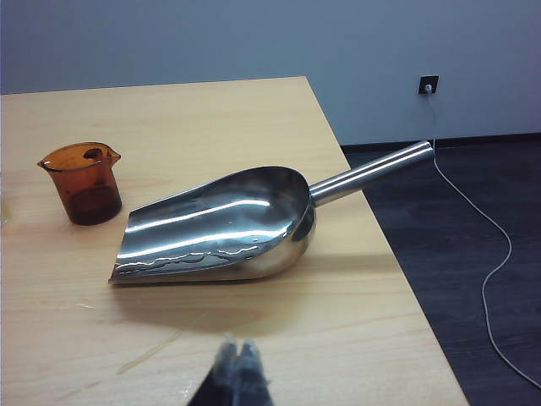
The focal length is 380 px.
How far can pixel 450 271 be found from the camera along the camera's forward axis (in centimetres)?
134.1

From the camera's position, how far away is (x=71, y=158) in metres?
0.373

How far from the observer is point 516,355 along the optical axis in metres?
1.066

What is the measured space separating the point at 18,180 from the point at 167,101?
28.0 cm

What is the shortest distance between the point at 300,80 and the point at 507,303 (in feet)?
3.283

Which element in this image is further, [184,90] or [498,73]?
[498,73]

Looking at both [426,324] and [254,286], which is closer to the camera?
[426,324]

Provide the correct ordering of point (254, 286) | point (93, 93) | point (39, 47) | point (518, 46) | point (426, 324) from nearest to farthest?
point (426, 324)
point (254, 286)
point (93, 93)
point (39, 47)
point (518, 46)

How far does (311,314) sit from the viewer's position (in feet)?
0.891

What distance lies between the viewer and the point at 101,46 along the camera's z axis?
1.614 metres

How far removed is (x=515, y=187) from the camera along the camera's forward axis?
176.6 cm

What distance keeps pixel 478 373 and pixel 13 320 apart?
1111 mm

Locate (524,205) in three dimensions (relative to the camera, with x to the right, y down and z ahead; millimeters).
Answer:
(1064, 14, 1649)

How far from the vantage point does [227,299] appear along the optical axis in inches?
11.24

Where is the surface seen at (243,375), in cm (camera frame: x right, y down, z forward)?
(-2.0, 10.5, 23.4)

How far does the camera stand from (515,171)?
1.882 meters

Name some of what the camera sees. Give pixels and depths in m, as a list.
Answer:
- steel scoop (228, 224): 0.323 m

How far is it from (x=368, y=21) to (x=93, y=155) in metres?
1.626
